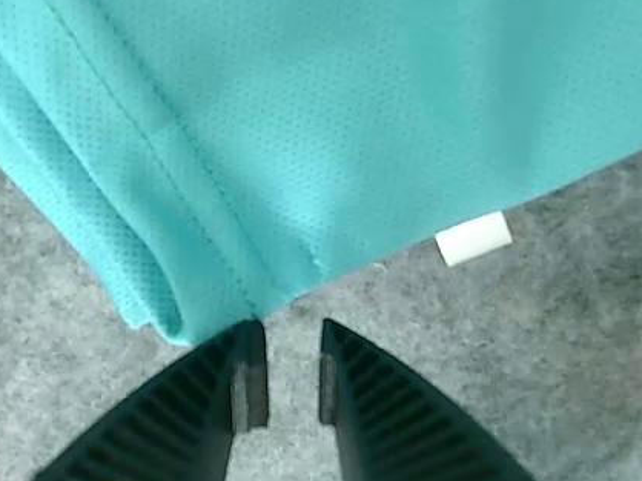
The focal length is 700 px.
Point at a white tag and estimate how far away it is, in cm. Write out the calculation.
Pixel: (473, 238)
Endpoints: (439, 252), (508, 225)
Size in the image = sqrt((508 - 439)**2 + (252 - 225)**2) = 74 px
Actual size ~ 1.4 cm
Depth = focal length * actual size / size in the image = 700 * 1.4 / 74 = 13.2 cm
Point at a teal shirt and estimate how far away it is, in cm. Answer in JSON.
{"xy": [326, 56], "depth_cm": 12.2}
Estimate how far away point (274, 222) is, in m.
0.14
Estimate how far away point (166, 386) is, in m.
0.11
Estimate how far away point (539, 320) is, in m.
0.15
